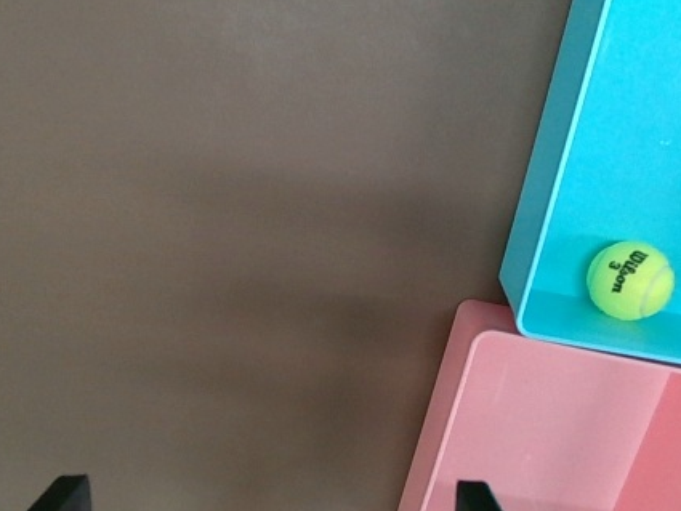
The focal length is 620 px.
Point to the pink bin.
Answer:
(436, 510)

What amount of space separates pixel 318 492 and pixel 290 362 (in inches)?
5.98

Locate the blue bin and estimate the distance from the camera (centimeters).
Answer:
(555,156), 48.1 centimeters

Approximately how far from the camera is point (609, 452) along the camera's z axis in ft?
2.074

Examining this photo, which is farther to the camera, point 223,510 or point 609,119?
point 223,510

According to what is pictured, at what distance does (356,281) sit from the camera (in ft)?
1.906

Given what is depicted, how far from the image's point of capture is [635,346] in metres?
0.501

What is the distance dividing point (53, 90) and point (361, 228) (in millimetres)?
296

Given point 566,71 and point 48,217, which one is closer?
point 566,71

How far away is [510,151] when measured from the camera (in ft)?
1.807

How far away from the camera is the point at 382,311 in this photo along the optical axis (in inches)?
23.22

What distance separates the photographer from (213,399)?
61.4 centimetres

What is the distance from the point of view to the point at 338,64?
53.0cm

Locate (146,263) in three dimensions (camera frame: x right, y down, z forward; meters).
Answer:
(-0.182, 0.008, 0.576)

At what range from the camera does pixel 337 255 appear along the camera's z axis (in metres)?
0.575

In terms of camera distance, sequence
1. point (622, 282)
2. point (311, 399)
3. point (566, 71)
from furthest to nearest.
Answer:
point (311, 399) → point (622, 282) → point (566, 71)

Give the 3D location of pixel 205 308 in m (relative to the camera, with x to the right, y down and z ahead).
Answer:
(-0.129, 0.051, 0.588)

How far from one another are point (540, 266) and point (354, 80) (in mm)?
240

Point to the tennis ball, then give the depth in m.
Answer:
[632,279], 0.524 m

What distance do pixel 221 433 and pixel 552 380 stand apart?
13.13 inches
